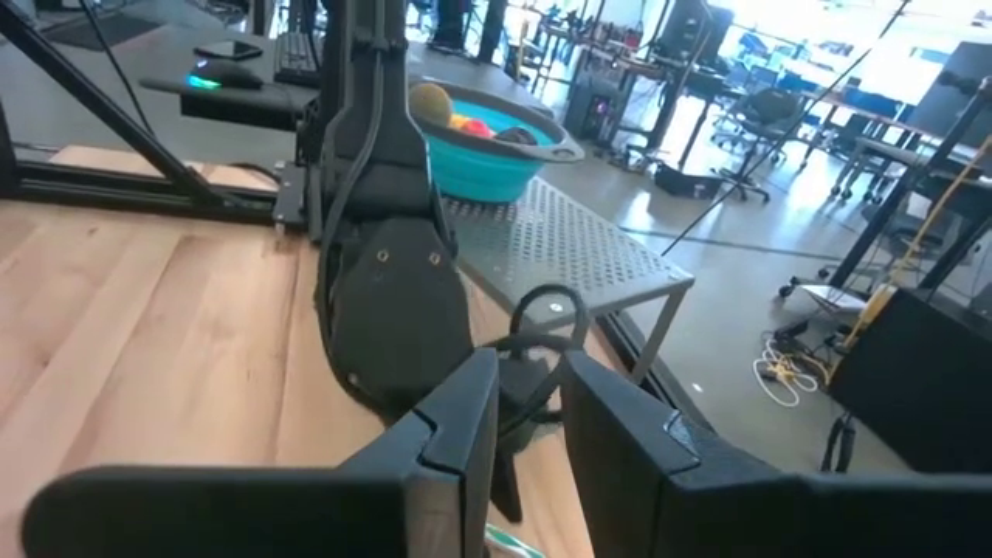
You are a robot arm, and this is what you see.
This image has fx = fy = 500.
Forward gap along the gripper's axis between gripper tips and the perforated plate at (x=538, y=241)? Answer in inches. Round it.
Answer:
~15 inches
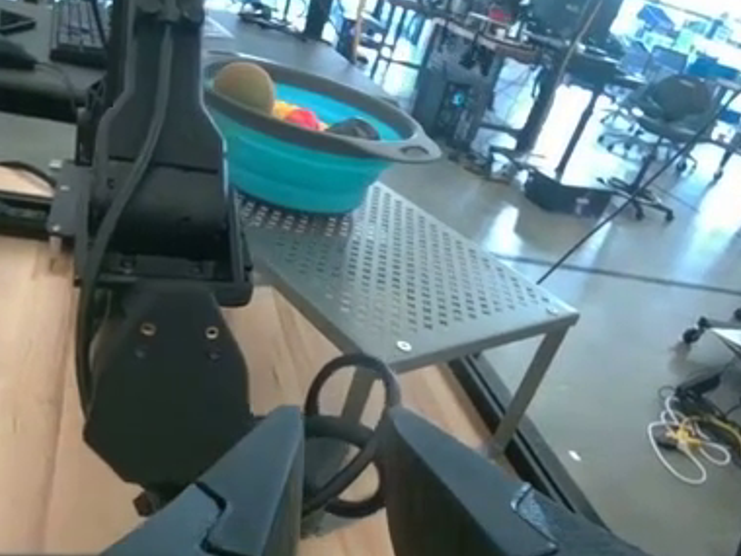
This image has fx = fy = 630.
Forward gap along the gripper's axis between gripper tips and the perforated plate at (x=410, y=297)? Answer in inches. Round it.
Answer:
~13 inches
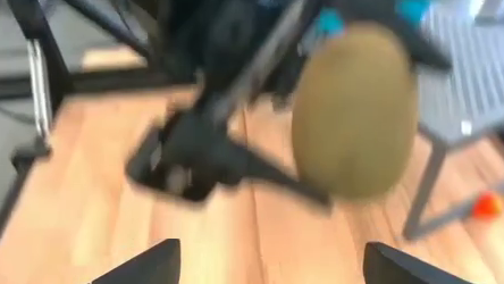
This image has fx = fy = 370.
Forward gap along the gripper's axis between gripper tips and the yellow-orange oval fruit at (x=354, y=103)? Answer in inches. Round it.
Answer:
~2 inches
